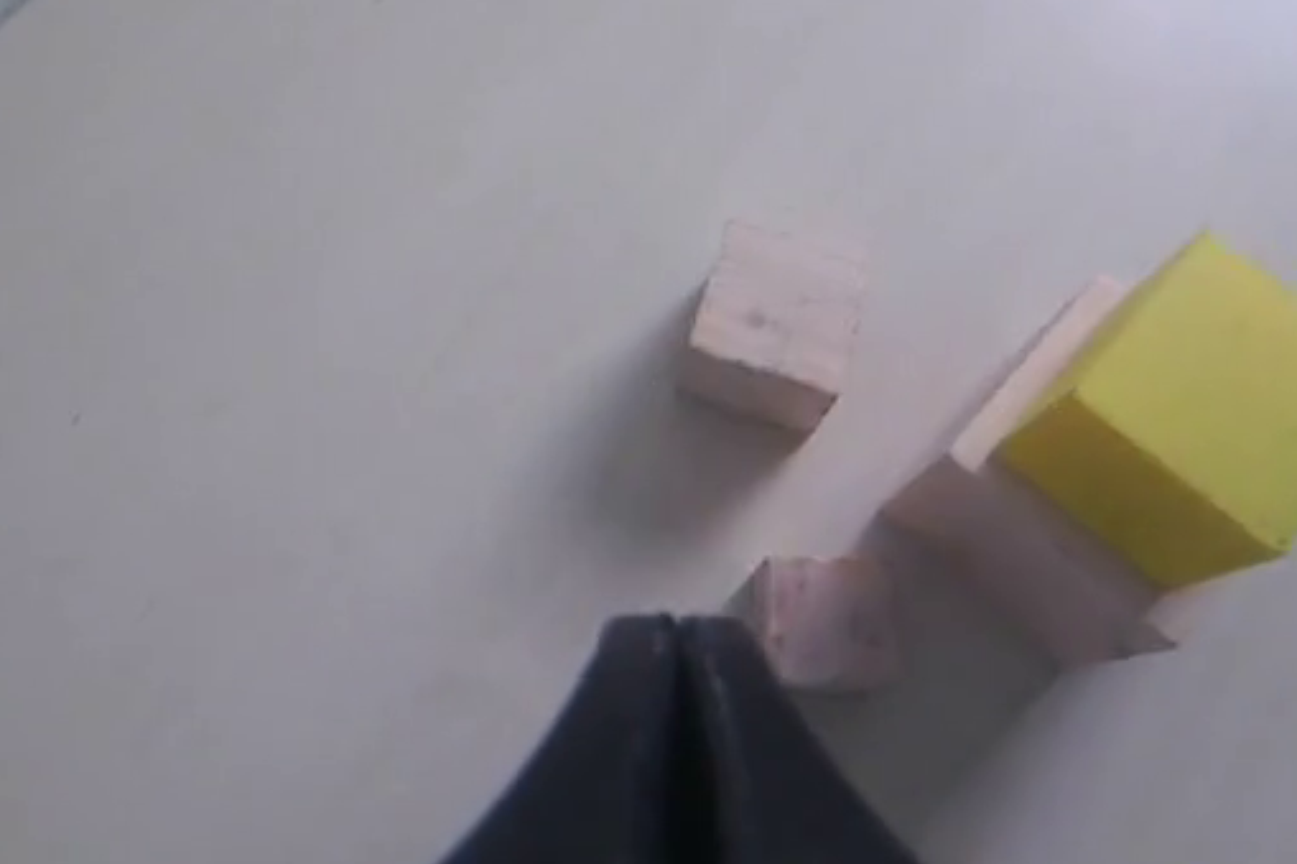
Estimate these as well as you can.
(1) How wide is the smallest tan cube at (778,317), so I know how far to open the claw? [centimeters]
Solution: 4.7 cm
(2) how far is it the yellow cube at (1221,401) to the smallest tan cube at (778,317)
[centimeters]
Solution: 13.6 cm
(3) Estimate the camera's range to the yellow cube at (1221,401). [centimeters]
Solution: 29.6 cm
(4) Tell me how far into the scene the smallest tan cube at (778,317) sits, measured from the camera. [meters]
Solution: 0.389 m
